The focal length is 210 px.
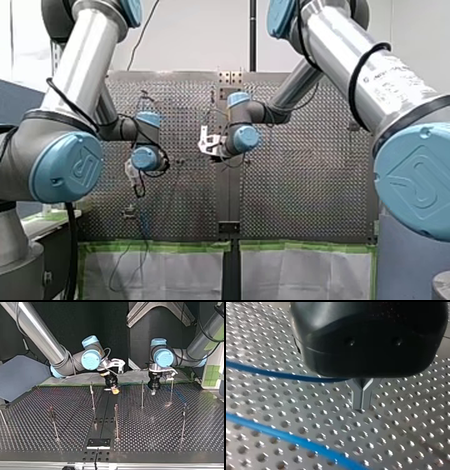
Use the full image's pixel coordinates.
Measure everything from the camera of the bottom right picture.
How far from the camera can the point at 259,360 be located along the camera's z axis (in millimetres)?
288

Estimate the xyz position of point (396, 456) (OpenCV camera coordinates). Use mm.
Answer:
(59, 71, 212)

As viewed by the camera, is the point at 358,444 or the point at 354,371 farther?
the point at 358,444

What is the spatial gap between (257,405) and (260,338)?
0.128 m

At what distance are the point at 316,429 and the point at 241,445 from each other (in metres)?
0.073

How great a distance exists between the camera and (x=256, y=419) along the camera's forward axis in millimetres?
225

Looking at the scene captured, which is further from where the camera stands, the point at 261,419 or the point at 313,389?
the point at 313,389

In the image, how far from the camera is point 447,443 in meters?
0.229

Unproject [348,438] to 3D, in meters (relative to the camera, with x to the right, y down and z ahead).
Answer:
(0.011, 0.056, 0.222)

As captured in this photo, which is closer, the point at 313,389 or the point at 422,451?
the point at 422,451

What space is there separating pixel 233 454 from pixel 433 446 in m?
0.200

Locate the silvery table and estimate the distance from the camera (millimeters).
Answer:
[421,417], 251 millimeters

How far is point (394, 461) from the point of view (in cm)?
20.8

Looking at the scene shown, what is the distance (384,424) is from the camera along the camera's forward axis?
0.239m

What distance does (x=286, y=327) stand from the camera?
0.350 metres

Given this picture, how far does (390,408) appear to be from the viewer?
256mm

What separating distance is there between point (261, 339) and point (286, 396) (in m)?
0.120

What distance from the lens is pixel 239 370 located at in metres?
0.274
